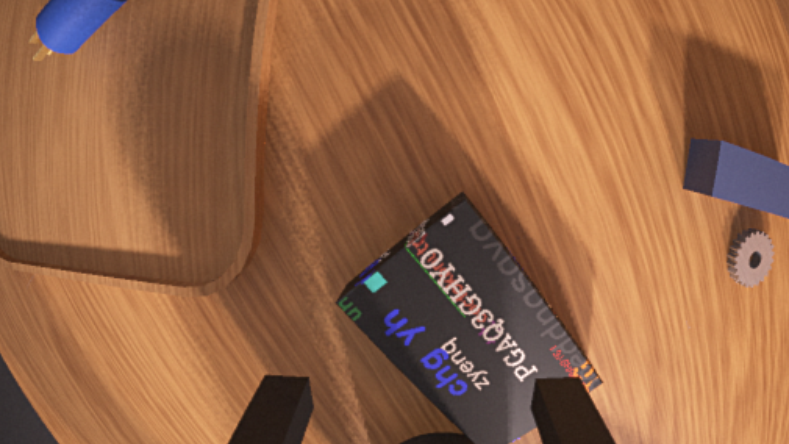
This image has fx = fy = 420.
Prompt: Measure the gap from the fingertips to the tray near (127, 141). In inches, please. Reply in plain English.
Response: About 7 inches straight-line.

Prompt: If you want to line up with the gear near (758, 260), is it a left or a right move? Reply in plain English.
Response: I'd say right.

Prompt: How far off is the spot at pixel (172, 324) from whoever took this picture, in inches? Reply in plain English.
Response: That's 8 inches.

Prompt: How far do the fingertips need to slide left or right to match up with the plug near (72, 19), in inches? Reply in plain English.
Response: For the plug near (72, 19): 6 inches left.

Prompt: alignment move for the block near (746, 179), in inches? Reply in plain English.
Response: Move 6 inches right and 2 inches up.

Prompt: sideways + vertical offset from gripper axis to the spot at pixel (91, 422)
In inches, please. Reply in plain English.
Response: Shift 10 inches left and 4 inches down.

Prompt: Can you confirm the jaws are lined up with the box near (464, 324) to within 1.4 inches?
Response: Yes.

